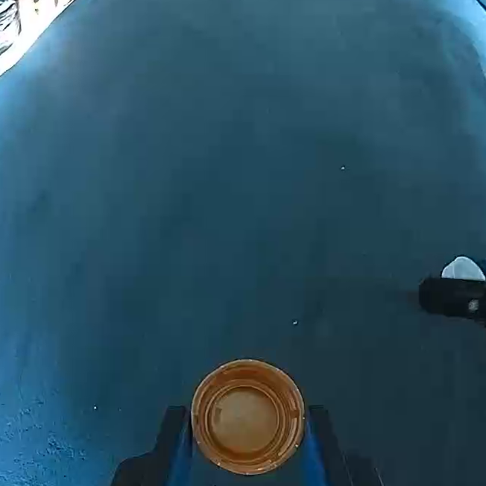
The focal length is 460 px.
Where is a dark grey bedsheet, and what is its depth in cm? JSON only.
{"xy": [267, 126], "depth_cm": 24.3}
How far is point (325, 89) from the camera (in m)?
0.28
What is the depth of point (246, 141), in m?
0.23
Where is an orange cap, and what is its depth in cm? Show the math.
Location: (246, 408)
Endpoints: (248, 359), (248, 474)
Size in pixels = 474 - 359 = 115 px
Real size: about 3.0 cm
Distance = focal length * real size / size in pixels = 460 * 3.0 / 115 = 12.0 cm
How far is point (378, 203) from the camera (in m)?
0.24
